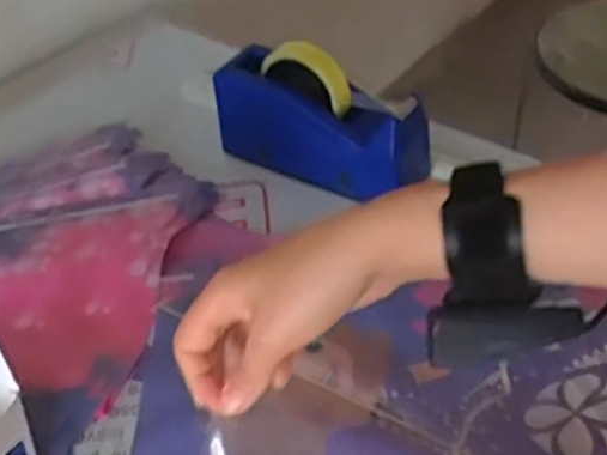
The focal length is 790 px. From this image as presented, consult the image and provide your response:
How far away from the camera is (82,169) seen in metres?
0.764

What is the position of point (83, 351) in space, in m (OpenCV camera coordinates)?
(-0.178, 0.100, 0.645)

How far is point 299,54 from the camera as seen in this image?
723 mm

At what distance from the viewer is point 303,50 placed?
720mm

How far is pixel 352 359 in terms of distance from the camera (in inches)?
23.64

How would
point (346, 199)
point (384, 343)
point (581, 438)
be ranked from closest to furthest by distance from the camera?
point (581, 438) < point (384, 343) < point (346, 199)

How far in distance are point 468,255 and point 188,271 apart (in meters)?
0.388

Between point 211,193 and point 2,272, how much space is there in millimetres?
205

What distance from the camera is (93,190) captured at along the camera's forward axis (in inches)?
29.24

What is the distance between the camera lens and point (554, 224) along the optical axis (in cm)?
33.7

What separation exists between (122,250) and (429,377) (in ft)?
0.944

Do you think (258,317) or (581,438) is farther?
(581,438)

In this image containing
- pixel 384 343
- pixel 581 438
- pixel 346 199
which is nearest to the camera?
pixel 581 438

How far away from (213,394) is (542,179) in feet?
0.650

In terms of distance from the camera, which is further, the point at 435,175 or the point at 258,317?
the point at 435,175

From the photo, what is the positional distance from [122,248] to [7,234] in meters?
0.109

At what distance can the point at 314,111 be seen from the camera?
72.5 cm

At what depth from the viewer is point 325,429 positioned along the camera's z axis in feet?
1.800

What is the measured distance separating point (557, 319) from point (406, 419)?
0.710 ft

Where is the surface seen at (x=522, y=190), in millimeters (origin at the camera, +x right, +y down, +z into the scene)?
(95, -16, 342)

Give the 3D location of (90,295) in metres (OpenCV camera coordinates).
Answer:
(-0.178, 0.056, 0.663)

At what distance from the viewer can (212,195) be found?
0.776 meters

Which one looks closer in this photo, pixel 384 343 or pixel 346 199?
pixel 384 343
